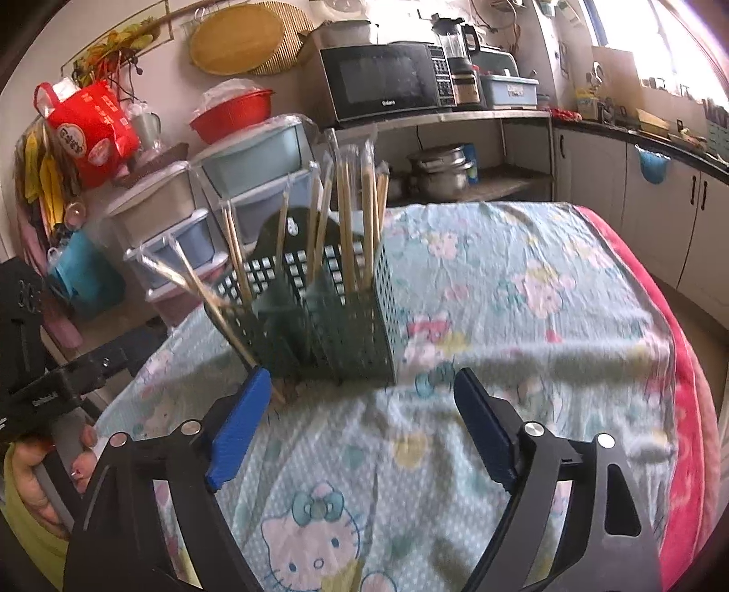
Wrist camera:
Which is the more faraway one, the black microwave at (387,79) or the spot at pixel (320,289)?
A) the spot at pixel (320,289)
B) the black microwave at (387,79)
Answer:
B
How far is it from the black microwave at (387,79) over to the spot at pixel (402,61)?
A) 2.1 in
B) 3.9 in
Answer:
B
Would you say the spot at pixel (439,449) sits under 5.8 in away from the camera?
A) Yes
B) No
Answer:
B
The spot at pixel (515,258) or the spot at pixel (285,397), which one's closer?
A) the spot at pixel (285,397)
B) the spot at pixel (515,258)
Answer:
A
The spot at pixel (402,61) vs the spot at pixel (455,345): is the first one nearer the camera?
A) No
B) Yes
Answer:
A
